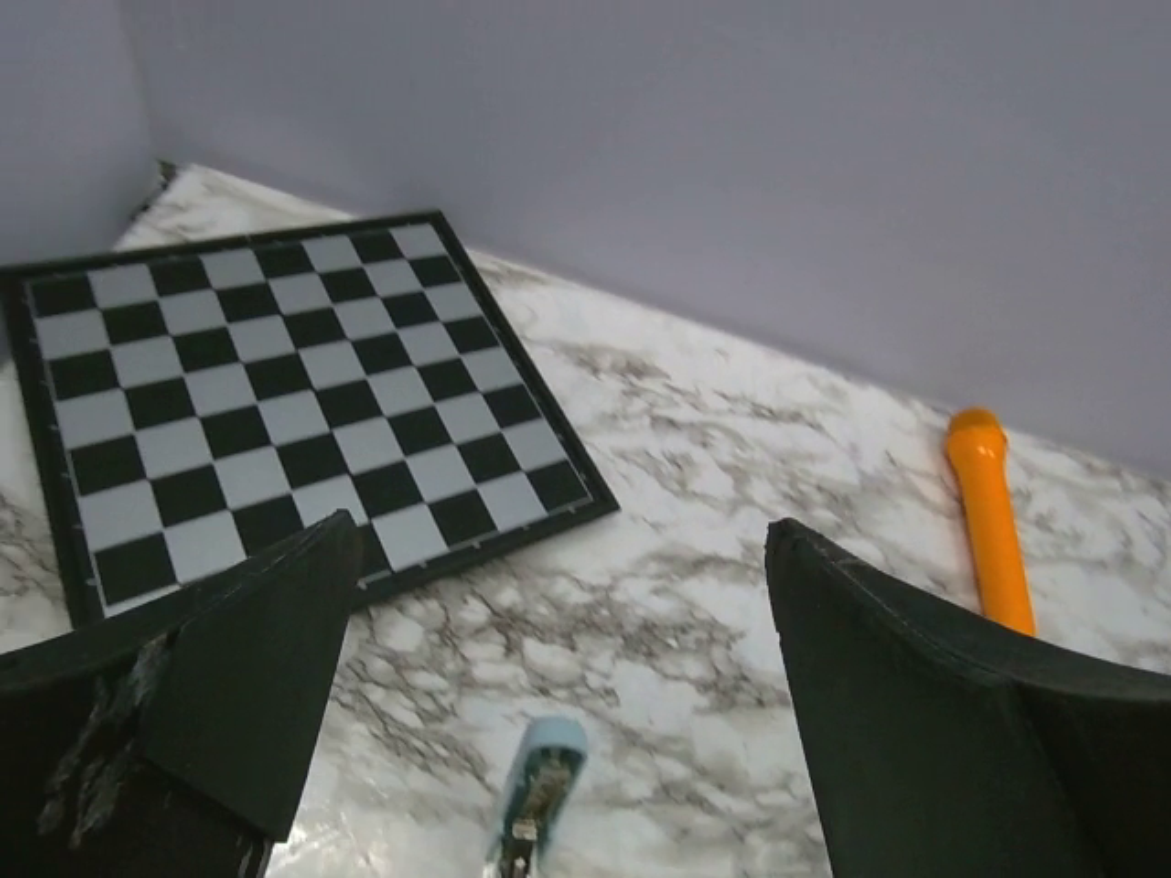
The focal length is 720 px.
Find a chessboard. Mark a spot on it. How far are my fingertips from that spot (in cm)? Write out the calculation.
Where the fingertips would meet: pixel (559, 538), depth: about 14.9 cm
Chessboard: pixel (229, 392), depth: about 46.3 cm
Ahead = object depth - fingertip depth = 46.3 - 14.9 = 31.4 cm
Right of the fingertips: about -22.8 cm
Down from the fingertips: about -5.5 cm
Straight-line distance = sqrt(ahead^2 + right^2 + down^2) = sqrt(31.4^2 + (-22.8)^2 + (-5.5)^2) = 39.2 cm
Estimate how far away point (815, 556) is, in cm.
12.0
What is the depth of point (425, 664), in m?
0.42
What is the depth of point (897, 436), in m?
0.65
